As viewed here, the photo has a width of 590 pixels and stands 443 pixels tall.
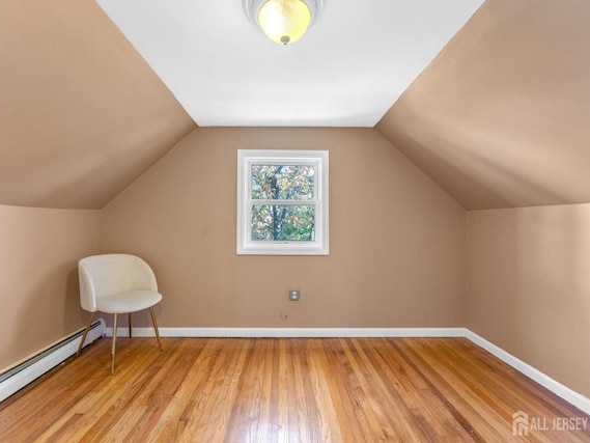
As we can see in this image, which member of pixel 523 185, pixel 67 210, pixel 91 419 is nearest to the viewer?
pixel 91 419

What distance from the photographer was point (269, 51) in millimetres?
1711

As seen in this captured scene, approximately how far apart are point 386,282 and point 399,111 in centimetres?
163

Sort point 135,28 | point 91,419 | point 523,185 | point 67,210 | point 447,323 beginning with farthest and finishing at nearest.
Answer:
point 447,323, point 67,210, point 523,185, point 91,419, point 135,28

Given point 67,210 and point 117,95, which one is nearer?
point 117,95

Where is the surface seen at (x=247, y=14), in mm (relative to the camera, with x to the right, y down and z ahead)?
(-220, -955, 1383)

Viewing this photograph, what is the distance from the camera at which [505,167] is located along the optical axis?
2.06 m

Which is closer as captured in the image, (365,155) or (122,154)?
(122,154)

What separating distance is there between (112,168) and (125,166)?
0.14 metres

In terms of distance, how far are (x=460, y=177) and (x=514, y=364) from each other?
1566 millimetres

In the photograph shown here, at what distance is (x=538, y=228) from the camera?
2279mm

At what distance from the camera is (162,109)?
7.54 feet

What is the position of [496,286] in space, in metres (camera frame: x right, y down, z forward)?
(1.78, 0.58, 2.70)

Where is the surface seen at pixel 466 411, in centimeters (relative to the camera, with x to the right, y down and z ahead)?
(106, 118, 189)

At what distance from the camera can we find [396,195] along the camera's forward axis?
3.08 meters

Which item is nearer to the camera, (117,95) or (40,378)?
(117,95)

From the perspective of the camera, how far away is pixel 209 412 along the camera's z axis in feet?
6.06

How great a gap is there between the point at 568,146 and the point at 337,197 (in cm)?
180

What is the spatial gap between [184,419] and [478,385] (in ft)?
6.62

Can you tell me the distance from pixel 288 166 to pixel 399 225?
4.24 ft

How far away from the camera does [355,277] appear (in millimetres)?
3059

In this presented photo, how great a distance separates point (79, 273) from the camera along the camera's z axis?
7.93 ft

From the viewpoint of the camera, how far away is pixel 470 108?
71.7 inches
